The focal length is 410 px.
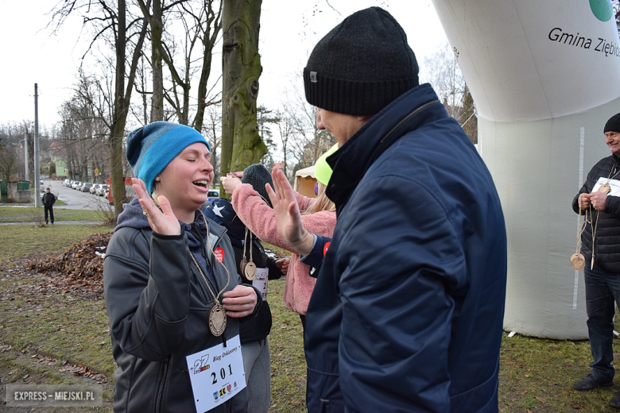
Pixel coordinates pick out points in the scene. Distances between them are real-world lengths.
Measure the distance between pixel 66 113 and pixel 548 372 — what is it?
29.0 m

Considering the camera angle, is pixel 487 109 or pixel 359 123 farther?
pixel 487 109

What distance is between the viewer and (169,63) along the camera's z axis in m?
12.7

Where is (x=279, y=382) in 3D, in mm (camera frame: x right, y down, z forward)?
(-294, 1690, 3961)

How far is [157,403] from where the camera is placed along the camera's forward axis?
170 centimetres

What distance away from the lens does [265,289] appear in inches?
125

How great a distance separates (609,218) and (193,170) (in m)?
3.54

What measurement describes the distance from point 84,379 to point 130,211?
3036 mm

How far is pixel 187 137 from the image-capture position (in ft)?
6.75

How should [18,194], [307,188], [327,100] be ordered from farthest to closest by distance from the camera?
[18,194], [307,188], [327,100]

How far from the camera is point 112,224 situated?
16.9 m

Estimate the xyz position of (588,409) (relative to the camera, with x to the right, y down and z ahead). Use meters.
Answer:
(2.30, 1.68, 3.40)

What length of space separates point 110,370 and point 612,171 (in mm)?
5107

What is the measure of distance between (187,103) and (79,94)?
224 inches

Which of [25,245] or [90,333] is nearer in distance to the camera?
[90,333]

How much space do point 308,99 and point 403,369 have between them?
926mm

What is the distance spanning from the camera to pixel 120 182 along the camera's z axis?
603 inches

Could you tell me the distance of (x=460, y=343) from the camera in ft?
3.57

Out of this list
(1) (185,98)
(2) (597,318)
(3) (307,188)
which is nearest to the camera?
(2) (597,318)

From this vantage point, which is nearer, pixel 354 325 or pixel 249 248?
pixel 354 325

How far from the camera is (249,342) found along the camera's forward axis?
2.30m

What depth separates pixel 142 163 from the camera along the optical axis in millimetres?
2002

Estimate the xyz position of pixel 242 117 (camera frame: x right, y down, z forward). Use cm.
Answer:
(-87, -113, 527)
